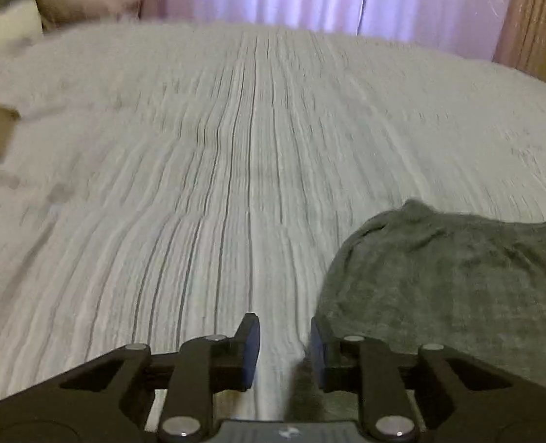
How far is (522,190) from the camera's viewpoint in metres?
0.418

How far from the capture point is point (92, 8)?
993 mm

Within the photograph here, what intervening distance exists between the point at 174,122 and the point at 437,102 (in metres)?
0.521

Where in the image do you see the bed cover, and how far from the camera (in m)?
(222,156), 0.385 m

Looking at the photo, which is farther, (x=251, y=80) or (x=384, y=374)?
(x=251, y=80)

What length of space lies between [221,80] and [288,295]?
47.1cm

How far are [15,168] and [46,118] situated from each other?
0.130 meters

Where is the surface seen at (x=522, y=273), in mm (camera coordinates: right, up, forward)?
(213, -43, 257)

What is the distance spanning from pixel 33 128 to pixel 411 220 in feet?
1.446

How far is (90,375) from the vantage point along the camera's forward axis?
77 millimetres

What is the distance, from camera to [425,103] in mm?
638

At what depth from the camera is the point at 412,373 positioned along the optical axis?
3.45 inches

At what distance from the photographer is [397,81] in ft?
2.397

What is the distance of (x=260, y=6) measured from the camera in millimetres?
1464

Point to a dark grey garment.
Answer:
(481, 292)

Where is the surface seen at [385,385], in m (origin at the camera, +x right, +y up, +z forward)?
(0.025, -0.037, 0.074)

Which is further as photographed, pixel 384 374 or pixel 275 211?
pixel 275 211

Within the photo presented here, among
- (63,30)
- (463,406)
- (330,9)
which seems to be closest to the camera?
(463,406)

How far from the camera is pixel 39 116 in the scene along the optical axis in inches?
15.69
